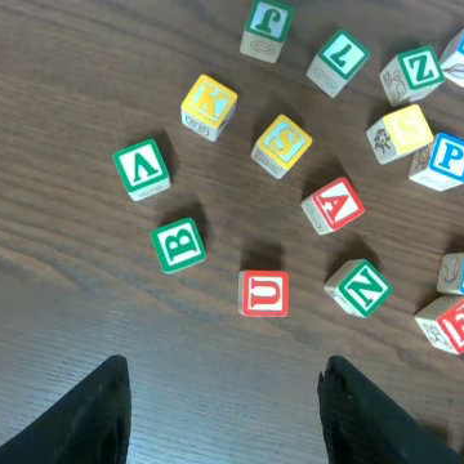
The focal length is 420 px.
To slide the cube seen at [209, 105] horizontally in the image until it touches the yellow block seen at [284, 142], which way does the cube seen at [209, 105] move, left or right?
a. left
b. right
b
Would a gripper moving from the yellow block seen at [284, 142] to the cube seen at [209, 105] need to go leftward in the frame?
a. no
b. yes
b
